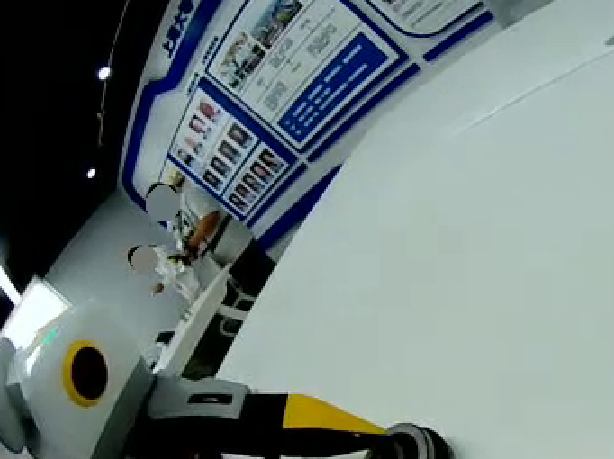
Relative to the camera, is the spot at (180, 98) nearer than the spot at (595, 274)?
no
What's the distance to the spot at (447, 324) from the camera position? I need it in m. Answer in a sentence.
The depth is 0.20 m.
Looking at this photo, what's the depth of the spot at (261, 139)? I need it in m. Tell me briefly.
Roughly 3.03 m from the viewpoint.
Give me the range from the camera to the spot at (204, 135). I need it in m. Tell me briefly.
About 3.27 m from the camera.
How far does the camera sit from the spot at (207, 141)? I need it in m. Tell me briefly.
Roughly 3.29 m from the viewpoint.
